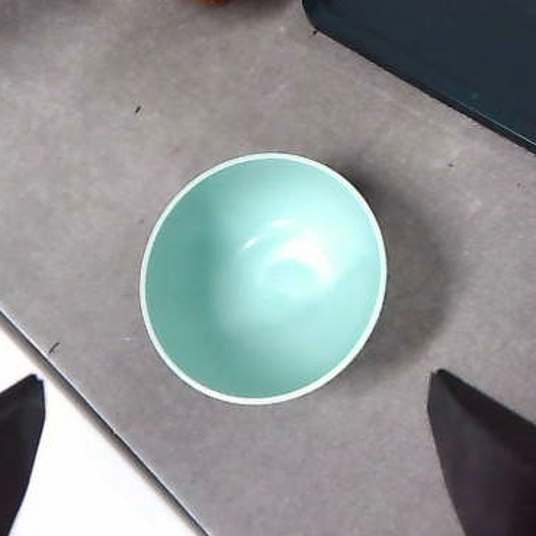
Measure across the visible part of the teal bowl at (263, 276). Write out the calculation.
True span: about 12.0 cm
Opposite edges: (263, 154), (263, 404)
Span in pixels = 404 - 154 = 250 px
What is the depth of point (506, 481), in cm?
9.3
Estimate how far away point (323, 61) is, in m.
0.388
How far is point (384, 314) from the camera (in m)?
0.335
